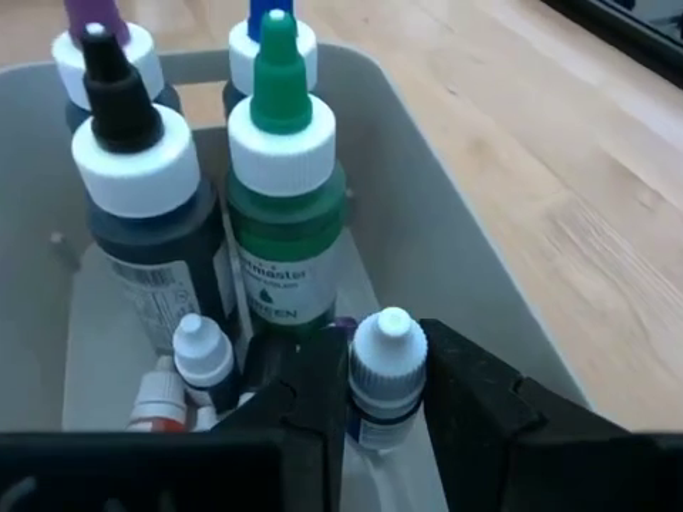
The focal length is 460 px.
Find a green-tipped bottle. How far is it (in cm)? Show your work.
Location: (286, 182)
Opposite edges: (232, 172), (343, 172)
Apparent size = 343 - 232 = 111 px
Real size ≈ 3.0 cm
Depth = focal length × real size / apparent size = 460 × 3.0 / 111 = 12.4 cm
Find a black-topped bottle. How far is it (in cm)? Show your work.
Location: (157, 229)
Opposite edges: (88, 199), (200, 172)
Apparent size = √((200 - 88)² + (199 - 172)²) = 115 px
Real size ≈ 2.8 cm
Depth = focal length × real size / apparent size = 460 × 2.8 / 115 = 11.2 cm
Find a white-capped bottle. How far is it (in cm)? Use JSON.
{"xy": [387, 353], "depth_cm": 8.9}
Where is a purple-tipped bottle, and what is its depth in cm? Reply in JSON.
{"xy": [128, 30], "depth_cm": 12.9}
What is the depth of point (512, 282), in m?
0.111
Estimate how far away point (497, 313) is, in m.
0.119
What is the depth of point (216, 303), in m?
0.144
